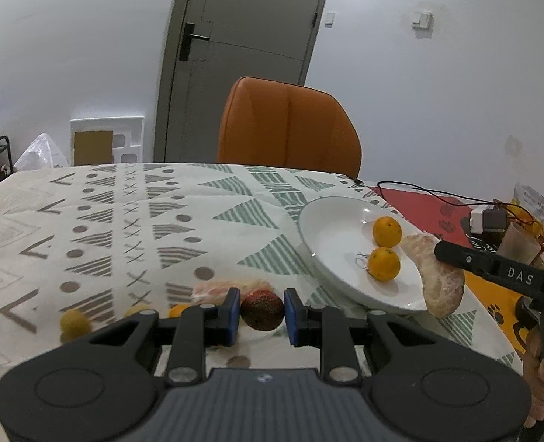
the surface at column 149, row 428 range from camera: 38 millimeters
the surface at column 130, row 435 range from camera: 35 millimeters
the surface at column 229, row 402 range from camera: 48 millimeters
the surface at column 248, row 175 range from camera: 461 millimeters
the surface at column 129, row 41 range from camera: 1106 millimeters
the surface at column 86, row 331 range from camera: 151 millimeters
